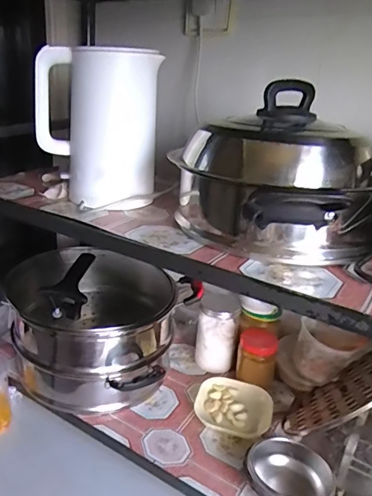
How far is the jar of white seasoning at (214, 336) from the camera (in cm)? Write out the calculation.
Opposite edges: (223, 291), (212, 373)
Actual size ≈ 17.9 cm
Size in the image = √((223 − 212)² + (373 − 291)²) = 83 px
Focal length ≈ 440 px
Distance = focal length × actual size ÷ size in the image = 440 × 17.9 ÷ 83 = 94.9 cm
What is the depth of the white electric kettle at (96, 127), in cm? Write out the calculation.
Opposite edges: (99, 46), (99, 207)
Actual size ≈ 27.0 cm
Size in the image = 207 − 46 = 161 px
Distance = focal length × actual size ÷ size in the image = 440 × 27.0 ÷ 161 = 73.8 cm
